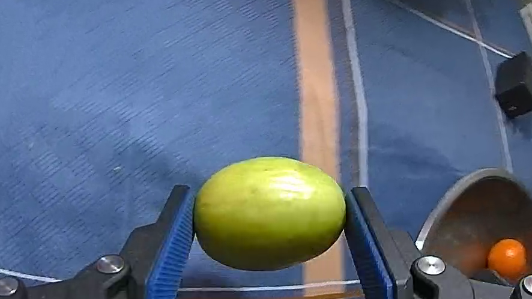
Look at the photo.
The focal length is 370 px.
Would turning the camera right swing it toward or away from the blue cloth at column 7, row 71?
[A] toward
[B] away from
[B] away from
If an object at the centre and the blue cloth at column 7, row 71 were listed from left to right, would the blue cloth at column 7, row 71 be listed before or after the centre object?
[A] after
[B] before
[B] before
